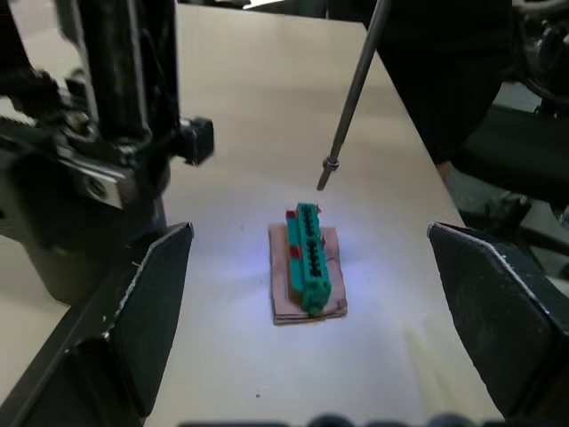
**From the camera's point of view, which is nearer: point (358,403) or point (521,273)?**
point (521,273)

**What depth would a depth sensor at the camera report for point (241,360)?**
about 11.2 centimetres

**How far apart, point to point, are point (521,273) and point (174,108)?**
about 8.9 centimetres

